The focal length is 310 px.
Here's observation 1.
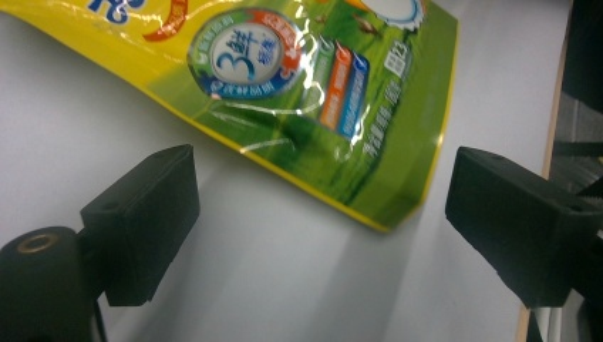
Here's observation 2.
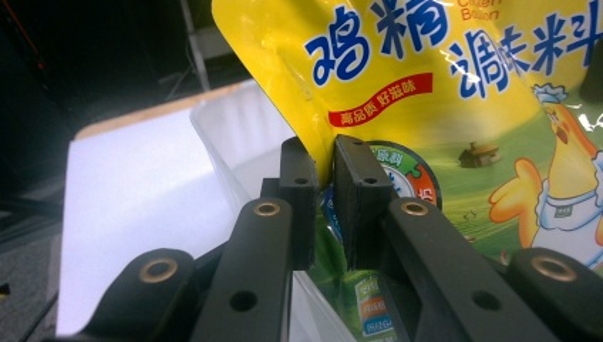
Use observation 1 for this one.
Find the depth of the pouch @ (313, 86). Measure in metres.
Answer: 0.105 meters.
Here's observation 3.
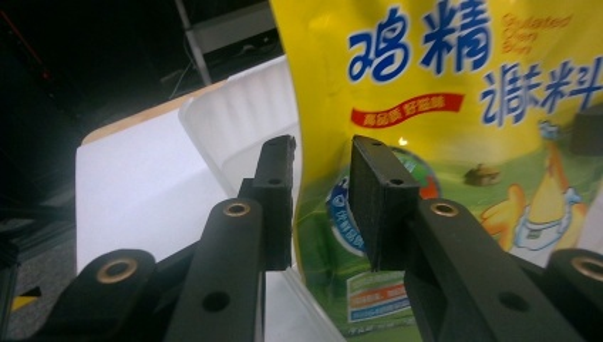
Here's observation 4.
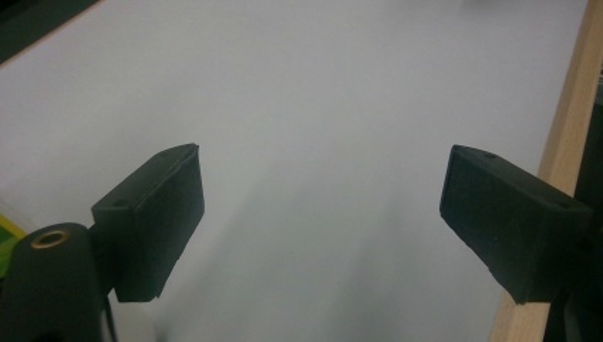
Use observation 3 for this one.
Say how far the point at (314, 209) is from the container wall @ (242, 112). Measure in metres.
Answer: 0.143 meters.
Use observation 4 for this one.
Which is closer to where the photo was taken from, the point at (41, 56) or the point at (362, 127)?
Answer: The point at (362, 127).
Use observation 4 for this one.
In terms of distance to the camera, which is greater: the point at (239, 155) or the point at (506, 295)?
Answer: The point at (239, 155).
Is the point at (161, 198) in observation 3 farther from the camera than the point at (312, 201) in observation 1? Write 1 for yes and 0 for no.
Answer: 1
